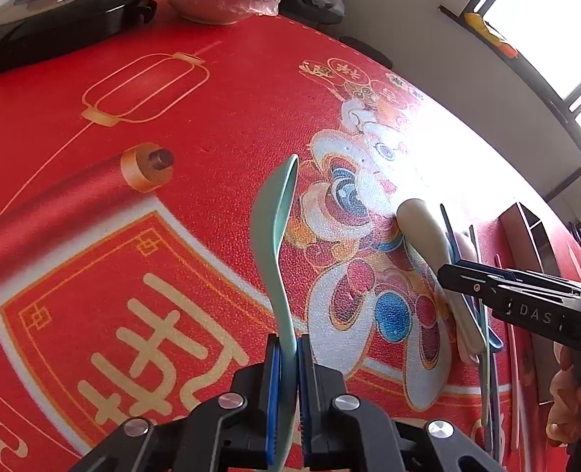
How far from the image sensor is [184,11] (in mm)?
329

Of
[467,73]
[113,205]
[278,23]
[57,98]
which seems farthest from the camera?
[467,73]

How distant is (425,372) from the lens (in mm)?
190

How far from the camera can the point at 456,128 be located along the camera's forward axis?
0.492 metres

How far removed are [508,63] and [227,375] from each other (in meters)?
1.395

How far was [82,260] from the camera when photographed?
14.6 centimetres

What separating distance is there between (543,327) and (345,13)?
1262 millimetres

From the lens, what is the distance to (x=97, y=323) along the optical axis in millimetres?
133

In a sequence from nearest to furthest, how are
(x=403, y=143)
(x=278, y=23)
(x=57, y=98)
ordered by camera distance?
1. (x=57, y=98)
2. (x=403, y=143)
3. (x=278, y=23)

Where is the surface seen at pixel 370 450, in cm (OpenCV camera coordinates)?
(1.9, 4.9, 5.6)

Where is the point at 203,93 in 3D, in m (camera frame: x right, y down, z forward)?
(-0.081, -0.137, 0.262)

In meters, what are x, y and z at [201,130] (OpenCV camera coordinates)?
(-0.072, -0.088, 0.234)

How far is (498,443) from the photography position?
0.560ft

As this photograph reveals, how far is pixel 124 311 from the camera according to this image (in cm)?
14.2

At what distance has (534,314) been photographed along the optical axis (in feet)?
0.394

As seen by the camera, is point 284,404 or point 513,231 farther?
point 513,231

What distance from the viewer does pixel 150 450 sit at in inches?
2.15

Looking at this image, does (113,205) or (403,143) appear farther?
(403,143)

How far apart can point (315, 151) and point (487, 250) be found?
9.08 inches

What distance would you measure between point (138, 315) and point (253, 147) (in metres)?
0.160

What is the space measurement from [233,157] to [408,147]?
231mm

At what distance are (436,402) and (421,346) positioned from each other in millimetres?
44

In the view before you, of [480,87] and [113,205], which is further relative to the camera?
[480,87]
